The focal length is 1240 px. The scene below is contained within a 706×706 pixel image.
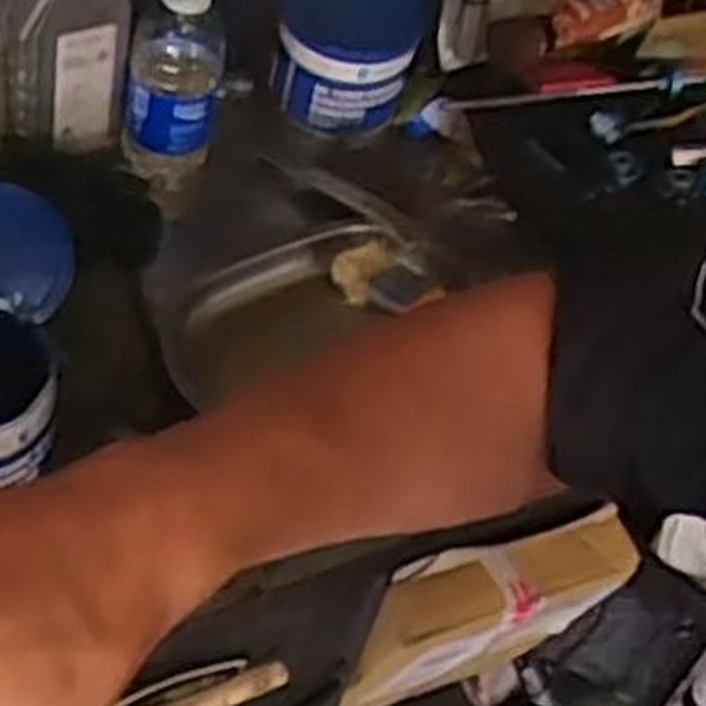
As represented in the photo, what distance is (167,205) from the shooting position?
34.09 inches

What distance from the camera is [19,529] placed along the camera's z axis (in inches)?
12.63

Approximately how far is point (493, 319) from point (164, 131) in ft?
1.482

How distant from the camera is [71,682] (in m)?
0.308

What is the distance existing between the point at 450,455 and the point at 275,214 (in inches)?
19.43

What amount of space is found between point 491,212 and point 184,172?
0.227 metres

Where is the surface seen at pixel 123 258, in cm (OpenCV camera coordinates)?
(-15.7, -6.4, 83.1)

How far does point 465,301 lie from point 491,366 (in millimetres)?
25

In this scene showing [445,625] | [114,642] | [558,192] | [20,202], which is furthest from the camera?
[445,625]

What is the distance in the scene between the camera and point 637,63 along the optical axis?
0.943 m

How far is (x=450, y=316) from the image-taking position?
1.440ft

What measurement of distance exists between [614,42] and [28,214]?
1.500 ft

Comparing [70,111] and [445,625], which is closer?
[70,111]

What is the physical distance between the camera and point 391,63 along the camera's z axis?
868mm

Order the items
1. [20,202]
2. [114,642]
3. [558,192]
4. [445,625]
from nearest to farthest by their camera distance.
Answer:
[114,642]
[20,202]
[558,192]
[445,625]

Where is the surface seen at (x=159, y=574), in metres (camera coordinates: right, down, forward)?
(-0.052, 0.060, 0.330)

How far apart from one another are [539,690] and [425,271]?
687 millimetres

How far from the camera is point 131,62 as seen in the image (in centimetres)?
80.9

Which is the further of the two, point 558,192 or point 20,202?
point 558,192

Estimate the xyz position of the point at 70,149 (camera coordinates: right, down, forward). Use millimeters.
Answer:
(-198, -143, 853)

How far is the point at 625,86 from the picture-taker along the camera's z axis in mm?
929

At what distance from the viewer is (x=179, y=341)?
29.85 inches

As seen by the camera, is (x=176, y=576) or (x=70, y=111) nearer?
(x=176, y=576)
